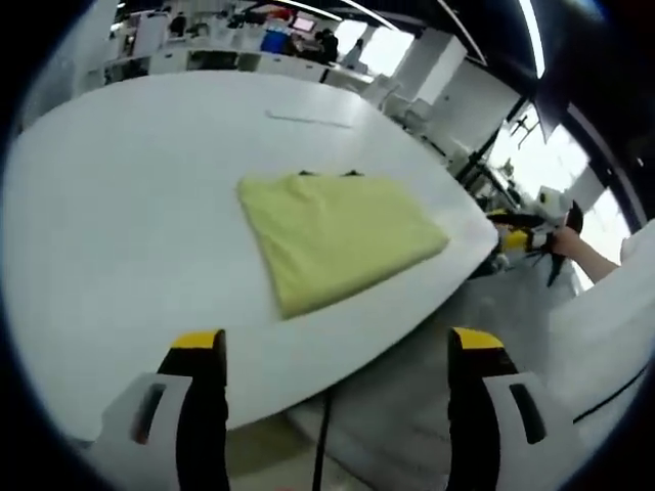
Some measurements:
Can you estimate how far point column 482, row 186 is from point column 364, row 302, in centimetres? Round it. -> 278 cm
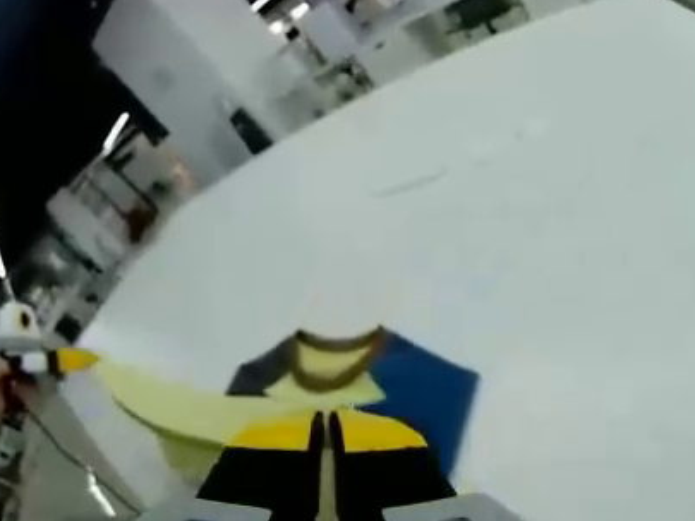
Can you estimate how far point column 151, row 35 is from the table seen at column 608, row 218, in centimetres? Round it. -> 338 cm
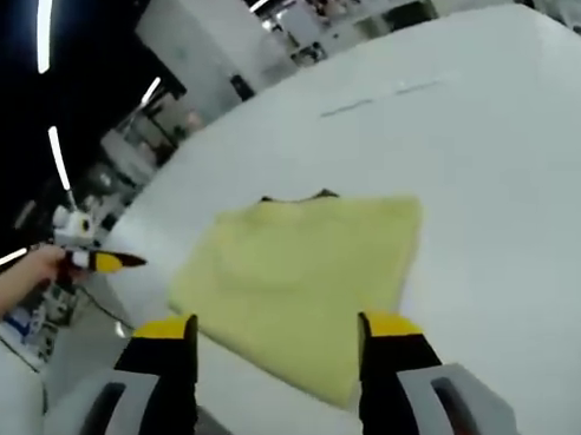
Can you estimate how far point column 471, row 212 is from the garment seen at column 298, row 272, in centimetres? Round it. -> 19 cm
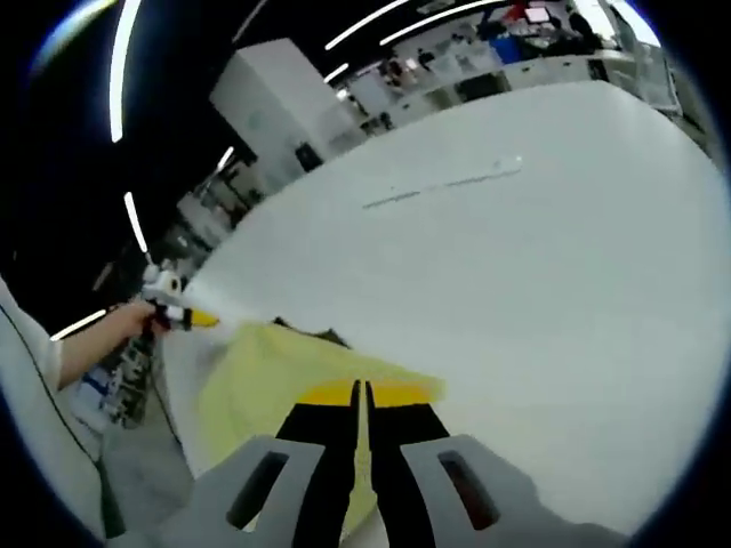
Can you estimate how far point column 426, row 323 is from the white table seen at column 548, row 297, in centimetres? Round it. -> 11 cm
